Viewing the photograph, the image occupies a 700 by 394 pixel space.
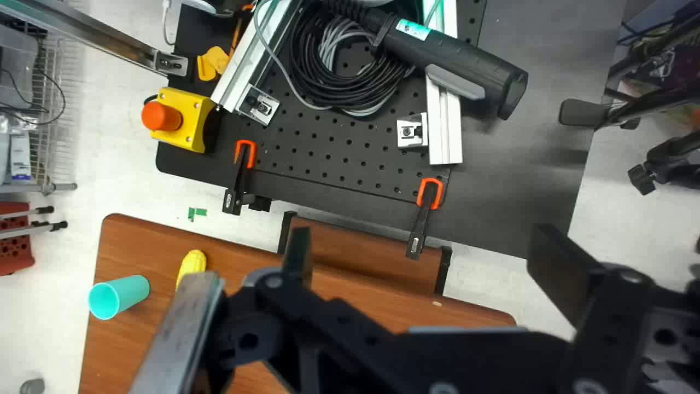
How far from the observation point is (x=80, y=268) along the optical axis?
160.0 centimetres

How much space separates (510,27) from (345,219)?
36.04 inches

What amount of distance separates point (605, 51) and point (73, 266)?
1865mm

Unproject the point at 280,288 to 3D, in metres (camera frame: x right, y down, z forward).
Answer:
(-0.019, 0.025, 0.112)

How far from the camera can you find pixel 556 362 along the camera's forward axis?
85mm

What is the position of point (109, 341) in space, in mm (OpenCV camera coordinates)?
(-373, 222, 622)

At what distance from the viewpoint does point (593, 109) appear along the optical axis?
1.546 feet

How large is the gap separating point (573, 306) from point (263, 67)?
1.769 feet

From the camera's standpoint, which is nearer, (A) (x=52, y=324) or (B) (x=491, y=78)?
(B) (x=491, y=78)

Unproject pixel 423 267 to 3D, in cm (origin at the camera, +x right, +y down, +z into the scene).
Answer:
(20.8, 19.9, 116.1)

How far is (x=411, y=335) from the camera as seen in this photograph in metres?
0.095

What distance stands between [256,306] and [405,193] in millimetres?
444

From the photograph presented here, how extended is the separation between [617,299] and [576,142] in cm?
45.7

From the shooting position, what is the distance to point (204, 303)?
103 mm

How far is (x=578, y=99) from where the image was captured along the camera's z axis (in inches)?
19.04

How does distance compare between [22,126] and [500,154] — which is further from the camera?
[22,126]

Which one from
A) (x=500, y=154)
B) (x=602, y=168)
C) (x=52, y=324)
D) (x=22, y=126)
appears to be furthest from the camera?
(x=52, y=324)

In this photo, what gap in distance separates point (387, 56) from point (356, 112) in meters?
0.082

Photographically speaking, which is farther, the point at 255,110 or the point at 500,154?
the point at 255,110

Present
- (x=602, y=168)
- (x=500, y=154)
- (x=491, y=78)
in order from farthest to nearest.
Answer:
(x=602, y=168), (x=500, y=154), (x=491, y=78)

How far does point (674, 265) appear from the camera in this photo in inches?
43.59

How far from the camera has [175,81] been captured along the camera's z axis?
63.7cm

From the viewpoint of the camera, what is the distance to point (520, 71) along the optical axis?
43.9cm
